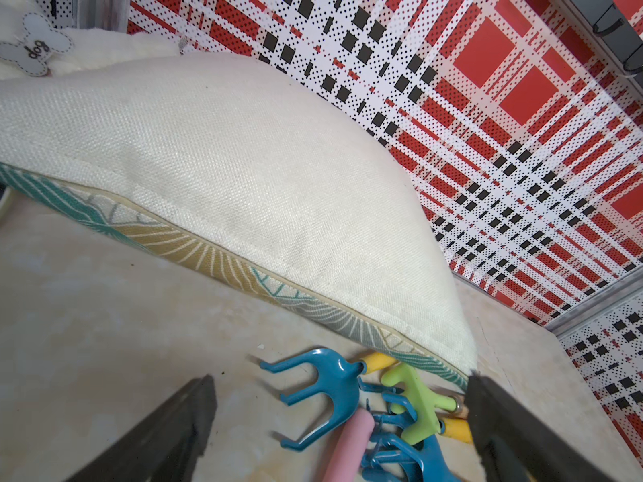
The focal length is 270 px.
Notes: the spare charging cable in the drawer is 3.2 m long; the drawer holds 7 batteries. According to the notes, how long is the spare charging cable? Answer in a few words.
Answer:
3.2 m
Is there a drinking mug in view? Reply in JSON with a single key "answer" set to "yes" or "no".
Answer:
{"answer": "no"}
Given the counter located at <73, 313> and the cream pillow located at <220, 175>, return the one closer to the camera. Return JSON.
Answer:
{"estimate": "cream pillow"}
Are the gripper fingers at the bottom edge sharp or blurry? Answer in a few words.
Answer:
Blurry, out of focus
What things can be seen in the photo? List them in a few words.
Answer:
Cushion, small toy-like tools, tabletop, patterned backdrop, gripper fingers
